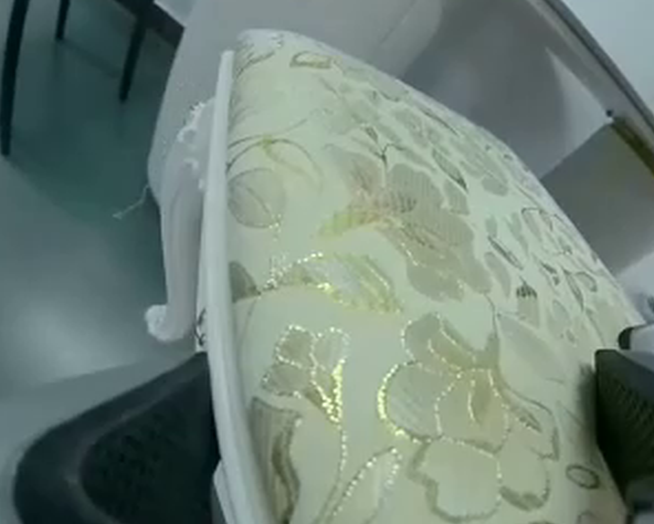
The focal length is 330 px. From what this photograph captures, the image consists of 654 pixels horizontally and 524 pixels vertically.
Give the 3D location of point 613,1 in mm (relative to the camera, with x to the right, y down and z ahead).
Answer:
(693, -643, 467)

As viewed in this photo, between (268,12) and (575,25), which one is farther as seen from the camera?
(268,12)

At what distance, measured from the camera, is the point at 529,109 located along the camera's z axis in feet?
2.47

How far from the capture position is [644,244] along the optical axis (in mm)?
461

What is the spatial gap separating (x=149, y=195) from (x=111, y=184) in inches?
3.71

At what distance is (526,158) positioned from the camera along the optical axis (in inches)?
33.56

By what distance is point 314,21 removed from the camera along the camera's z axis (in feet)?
1.17

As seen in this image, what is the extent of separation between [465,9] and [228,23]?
628mm

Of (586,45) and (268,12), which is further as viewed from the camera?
(268,12)

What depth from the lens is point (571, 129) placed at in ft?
2.43

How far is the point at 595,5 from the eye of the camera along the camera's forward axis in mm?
497

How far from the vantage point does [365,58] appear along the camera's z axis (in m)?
0.41

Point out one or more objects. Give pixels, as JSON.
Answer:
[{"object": "cushion", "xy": [416, 292]}]

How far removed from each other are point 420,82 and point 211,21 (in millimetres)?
621

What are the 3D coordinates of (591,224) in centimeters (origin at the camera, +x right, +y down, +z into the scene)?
(49.5, -5.4, 50.3)

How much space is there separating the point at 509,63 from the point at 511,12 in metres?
0.14

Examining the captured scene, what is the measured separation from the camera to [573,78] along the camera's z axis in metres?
0.65
